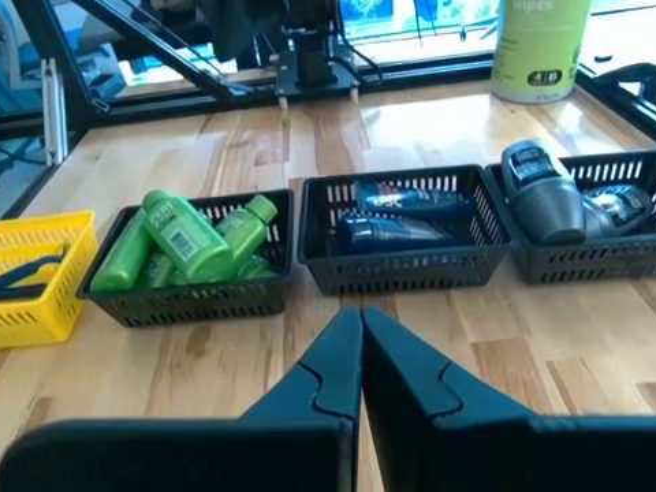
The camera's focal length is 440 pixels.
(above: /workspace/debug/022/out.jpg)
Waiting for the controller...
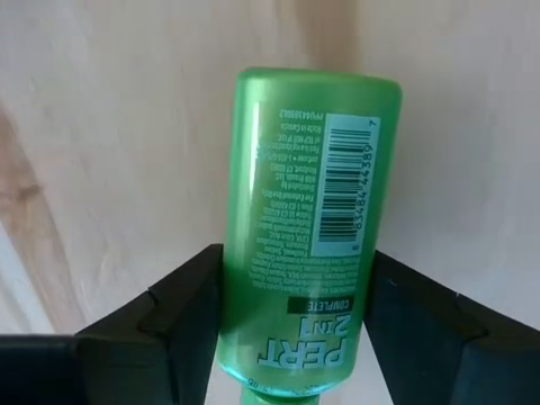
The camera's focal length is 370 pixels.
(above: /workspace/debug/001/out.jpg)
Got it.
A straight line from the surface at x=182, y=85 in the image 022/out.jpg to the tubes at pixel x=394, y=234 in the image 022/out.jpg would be 55 cm long.
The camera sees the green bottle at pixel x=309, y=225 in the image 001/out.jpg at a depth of 8 cm.
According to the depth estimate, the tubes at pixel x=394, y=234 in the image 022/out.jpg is 34 cm from the camera.
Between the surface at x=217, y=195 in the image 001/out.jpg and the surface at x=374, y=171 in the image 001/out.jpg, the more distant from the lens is the surface at x=217, y=195 in the image 001/out.jpg.
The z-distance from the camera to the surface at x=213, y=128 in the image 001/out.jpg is 11 cm.
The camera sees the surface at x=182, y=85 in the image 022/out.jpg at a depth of 73 cm.
